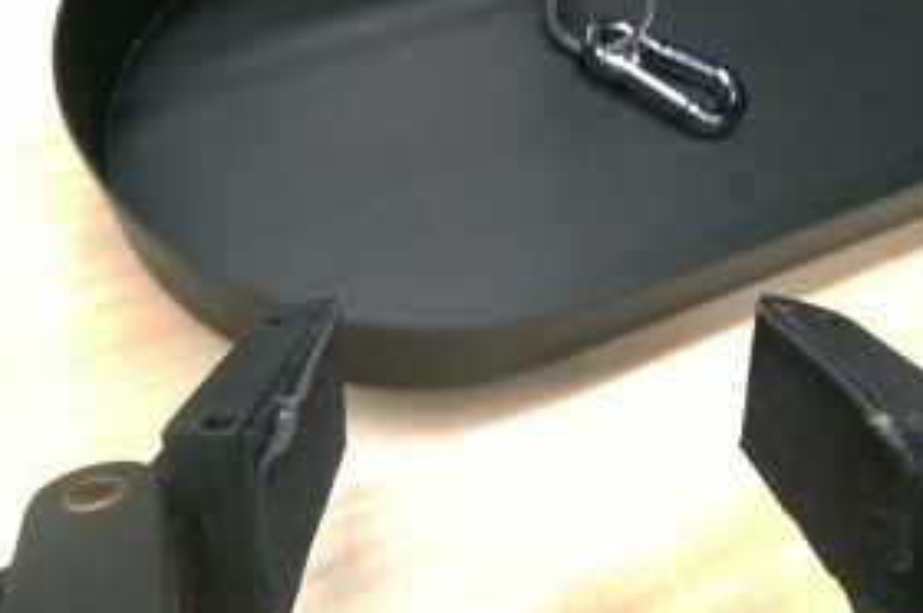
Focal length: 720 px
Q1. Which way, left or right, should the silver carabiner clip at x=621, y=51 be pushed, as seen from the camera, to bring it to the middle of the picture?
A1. left

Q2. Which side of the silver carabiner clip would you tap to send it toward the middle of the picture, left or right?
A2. right

